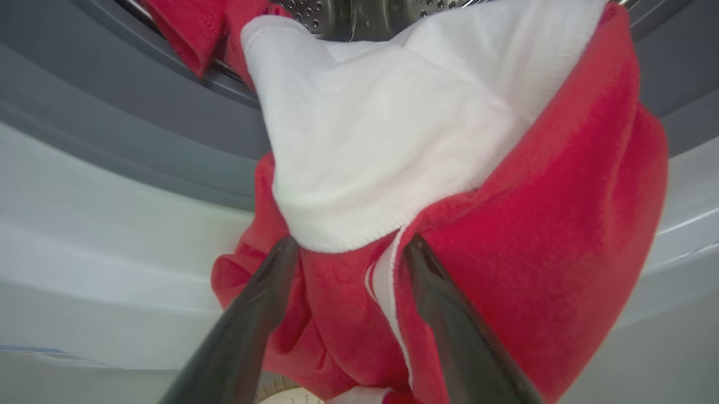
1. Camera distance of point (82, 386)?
28.6 cm.
